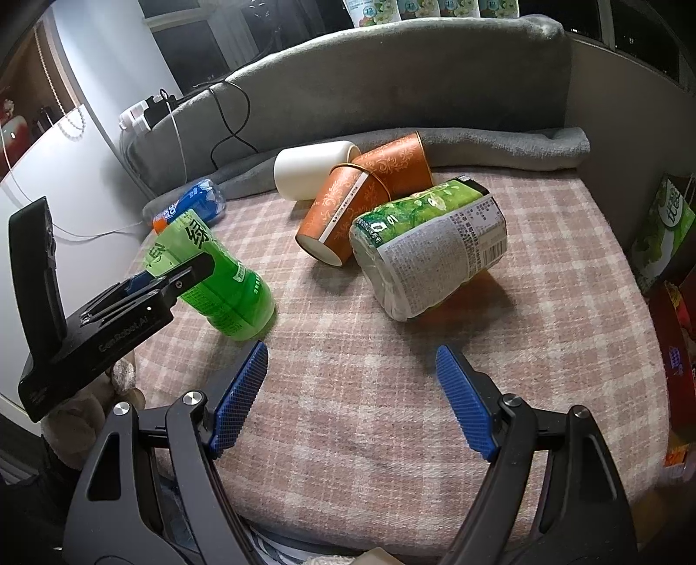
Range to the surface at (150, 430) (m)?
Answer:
0.056m
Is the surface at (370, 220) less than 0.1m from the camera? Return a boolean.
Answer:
False
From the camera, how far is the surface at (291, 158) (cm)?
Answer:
29.7cm
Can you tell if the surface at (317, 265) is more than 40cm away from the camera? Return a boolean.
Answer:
False
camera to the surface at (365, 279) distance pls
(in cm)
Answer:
24.3cm
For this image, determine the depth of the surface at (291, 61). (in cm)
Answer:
26.6cm
